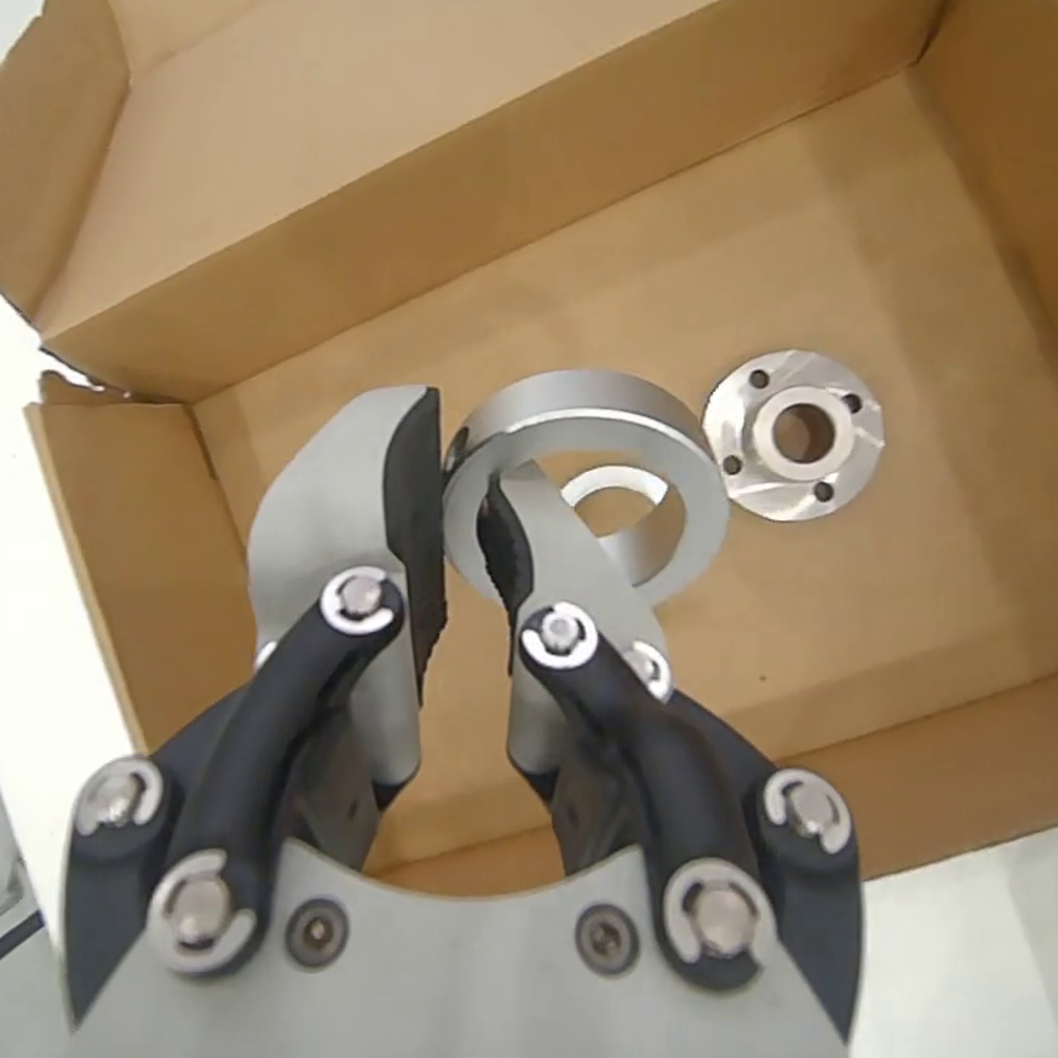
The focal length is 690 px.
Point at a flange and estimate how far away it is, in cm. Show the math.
Position in the image: (736, 438)
Opposite edges: (767, 354), (827, 515)
Size in pixels = √((827 - 767)² + (515 - 354)²) = 172 px
Actual size ≈ 5.6 cm
Distance = focal length · actual size / size in pixels = 690 · 5.6 / 172 = 22.5 cm
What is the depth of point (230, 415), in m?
0.28
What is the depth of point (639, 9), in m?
0.19
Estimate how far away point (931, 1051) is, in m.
0.22
